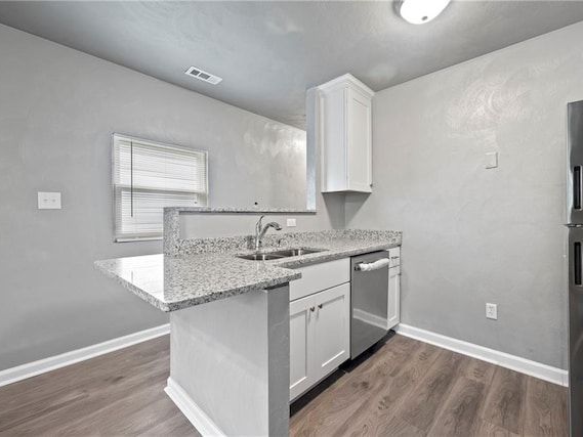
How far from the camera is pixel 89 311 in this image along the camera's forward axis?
2.08 meters

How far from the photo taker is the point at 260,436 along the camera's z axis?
1.07 meters

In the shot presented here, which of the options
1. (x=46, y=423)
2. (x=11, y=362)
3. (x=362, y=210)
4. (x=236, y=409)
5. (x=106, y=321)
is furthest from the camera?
(x=362, y=210)

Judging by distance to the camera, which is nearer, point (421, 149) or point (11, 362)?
point (11, 362)

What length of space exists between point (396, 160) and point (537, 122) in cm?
100

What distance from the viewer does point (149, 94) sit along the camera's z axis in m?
2.39

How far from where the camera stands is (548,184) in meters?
1.85

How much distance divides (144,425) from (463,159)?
2783 mm

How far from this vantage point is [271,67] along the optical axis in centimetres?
227

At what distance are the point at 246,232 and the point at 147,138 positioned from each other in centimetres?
130

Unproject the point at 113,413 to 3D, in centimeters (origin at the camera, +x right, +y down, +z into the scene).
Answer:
(-99, 109, 149)

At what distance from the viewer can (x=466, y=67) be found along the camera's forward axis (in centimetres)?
219

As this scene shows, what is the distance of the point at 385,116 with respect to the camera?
2.66 metres

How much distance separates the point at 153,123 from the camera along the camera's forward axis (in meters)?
2.42

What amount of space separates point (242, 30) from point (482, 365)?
9.60 feet

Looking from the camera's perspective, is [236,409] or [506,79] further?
[506,79]

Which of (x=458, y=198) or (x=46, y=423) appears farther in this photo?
(x=458, y=198)

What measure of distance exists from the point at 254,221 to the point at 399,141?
1.58 meters

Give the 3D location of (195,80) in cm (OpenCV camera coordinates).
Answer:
(-88, -127, 247)

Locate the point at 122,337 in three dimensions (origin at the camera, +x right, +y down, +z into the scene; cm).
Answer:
(-141, 99, 224)

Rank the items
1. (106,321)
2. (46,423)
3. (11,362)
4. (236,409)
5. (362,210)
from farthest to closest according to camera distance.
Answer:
(362,210) → (106,321) → (11,362) → (46,423) → (236,409)

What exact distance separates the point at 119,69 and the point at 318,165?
1.87m

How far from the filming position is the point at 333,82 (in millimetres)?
2486
